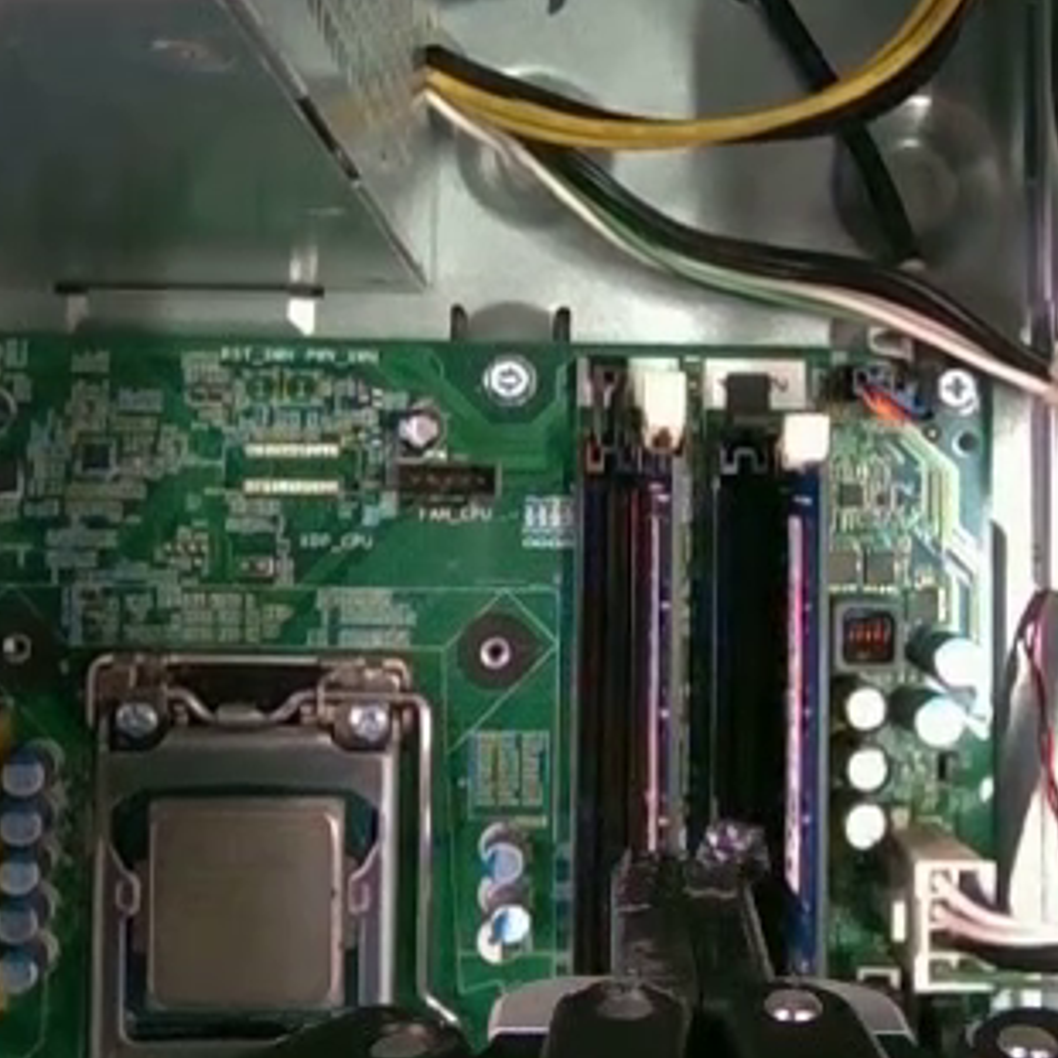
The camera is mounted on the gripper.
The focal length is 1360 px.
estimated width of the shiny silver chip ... 30 mm
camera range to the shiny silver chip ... 206 mm
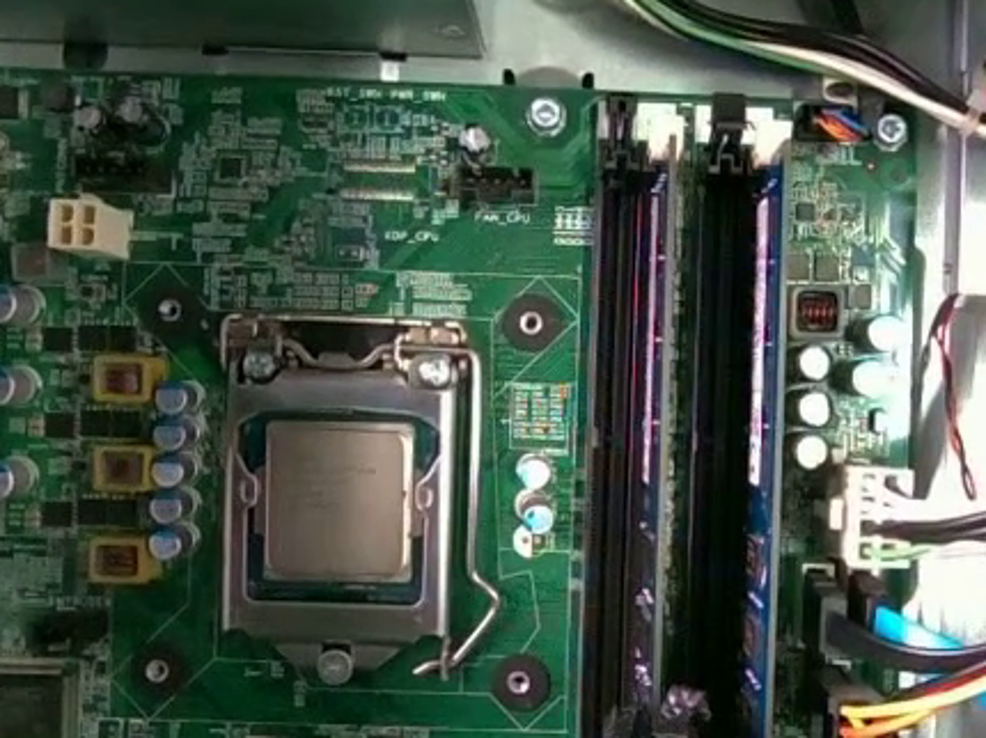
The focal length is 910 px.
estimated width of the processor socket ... 30 mm
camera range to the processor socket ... 183 mm
